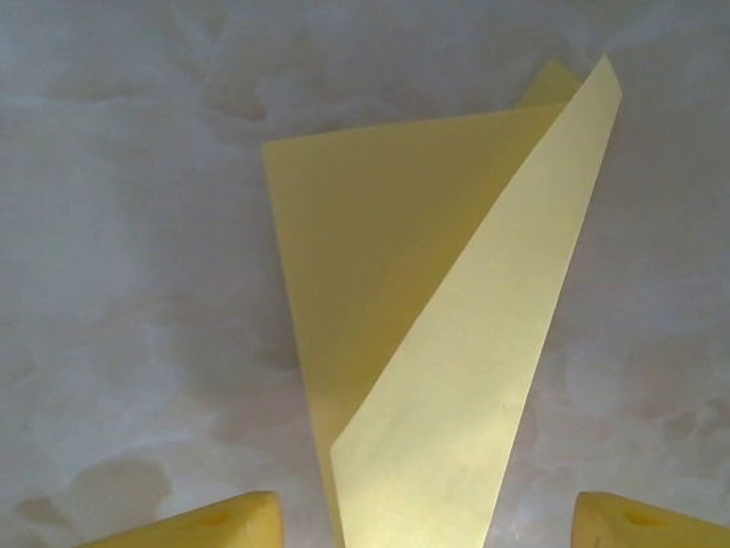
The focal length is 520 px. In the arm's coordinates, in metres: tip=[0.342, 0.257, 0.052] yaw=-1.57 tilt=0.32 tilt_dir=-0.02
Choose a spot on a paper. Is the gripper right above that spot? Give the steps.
Paper: at (429, 232)
Where the gripper would land: (426, 460)
Gap right in the picture ≈ 0.002 m
Gap up in the picture ≈ 0.052 m
Picture right, in the arm's axes = (cos(yaw), sin(yaw)) = (cos(-1.57), sin(-1.57)) = (0.001, -1.000)
Picture up, in the arm's axes = (-sin(yaw), cos(yaw)) = (1.000, 0.001)
Move = gap right × picture right + gap up × picture up = 0.002 × (0.001, -1.000) + 0.052 × (1.000, 0.001) = (0.052, -0.002) m
New position = tip + move = (0.342, 0.257) + (0.052, -0.002) = (0.394, 0.255) m
Length of the move = √(0.052² + (-0.002)²) = 0.052 m
Lined up (within 0.02 m)? 0.052 ≥ 0.02, so no
